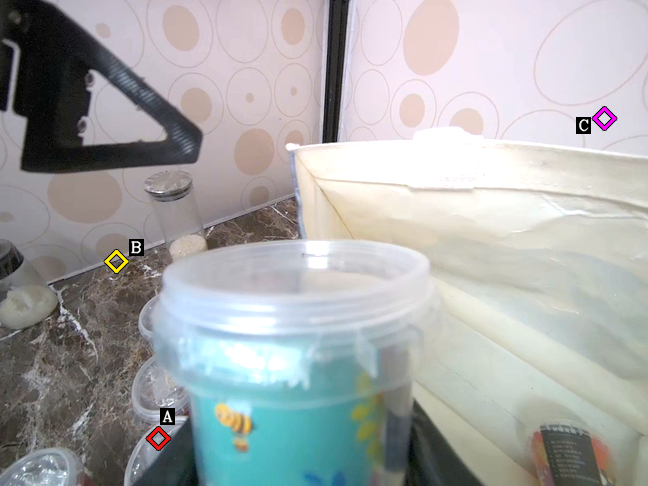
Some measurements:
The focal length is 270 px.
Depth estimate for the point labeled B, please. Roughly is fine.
48 centimetres
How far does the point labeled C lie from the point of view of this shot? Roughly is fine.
36 centimetres
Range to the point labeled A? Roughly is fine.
24 centimetres
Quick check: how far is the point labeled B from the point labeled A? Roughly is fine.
36 centimetres
